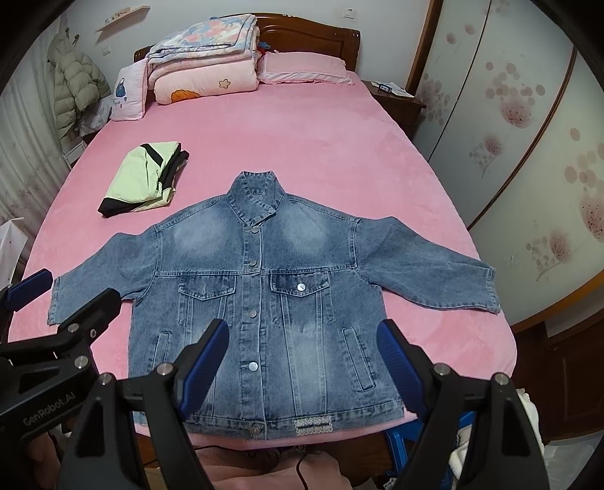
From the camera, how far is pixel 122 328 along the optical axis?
39.4cm

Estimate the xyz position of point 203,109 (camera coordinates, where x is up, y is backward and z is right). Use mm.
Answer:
(795, -942, -527)

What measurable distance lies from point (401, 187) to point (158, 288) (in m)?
0.775

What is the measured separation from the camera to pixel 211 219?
0.569 metres

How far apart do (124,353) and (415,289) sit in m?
0.689

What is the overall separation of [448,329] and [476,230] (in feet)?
3.855

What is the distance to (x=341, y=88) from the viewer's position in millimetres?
1198

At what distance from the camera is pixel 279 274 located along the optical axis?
502 millimetres

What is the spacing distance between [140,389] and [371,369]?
41.8cm

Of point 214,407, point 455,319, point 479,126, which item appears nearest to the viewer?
point 214,407

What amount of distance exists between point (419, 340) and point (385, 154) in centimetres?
70.1

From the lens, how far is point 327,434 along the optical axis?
34.0 centimetres

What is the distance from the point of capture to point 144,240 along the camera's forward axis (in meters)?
0.518

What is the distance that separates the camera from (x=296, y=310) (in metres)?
0.462

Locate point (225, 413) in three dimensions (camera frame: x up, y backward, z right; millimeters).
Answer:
(-277, -332, -141)

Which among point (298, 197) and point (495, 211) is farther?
point (495, 211)

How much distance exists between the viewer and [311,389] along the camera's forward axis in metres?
0.369

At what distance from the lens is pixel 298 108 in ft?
3.189

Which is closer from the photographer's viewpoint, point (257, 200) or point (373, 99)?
point (257, 200)

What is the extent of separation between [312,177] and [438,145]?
4.902 feet

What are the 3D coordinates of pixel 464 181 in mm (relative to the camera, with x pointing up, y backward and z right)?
(551, -1274, 1130)

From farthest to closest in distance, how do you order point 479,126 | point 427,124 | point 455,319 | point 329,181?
point 427,124 → point 479,126 → point 329,181 → point 455,319
